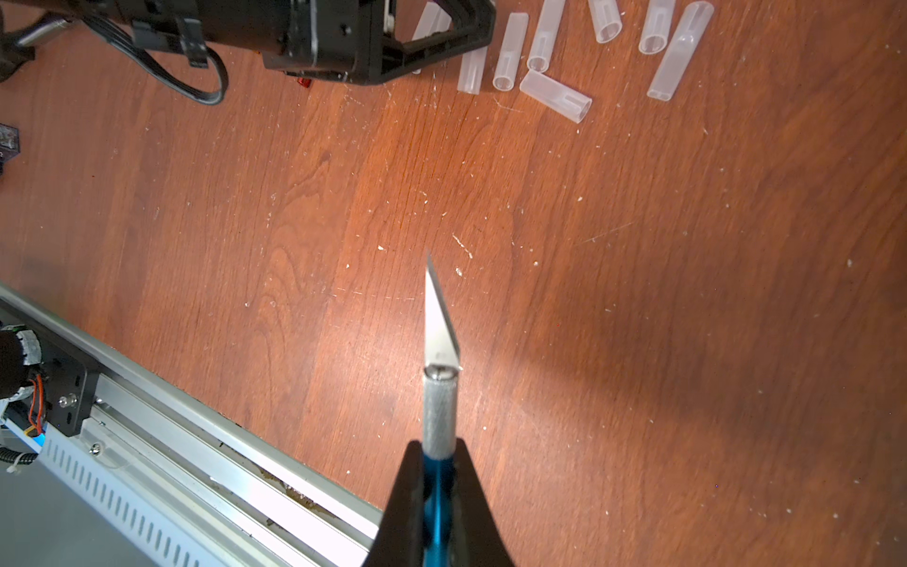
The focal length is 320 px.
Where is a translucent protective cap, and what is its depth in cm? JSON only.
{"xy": [555, 95], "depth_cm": 17.9}
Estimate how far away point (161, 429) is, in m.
0.270
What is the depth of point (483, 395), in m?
0.196
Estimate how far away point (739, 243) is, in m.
0.162
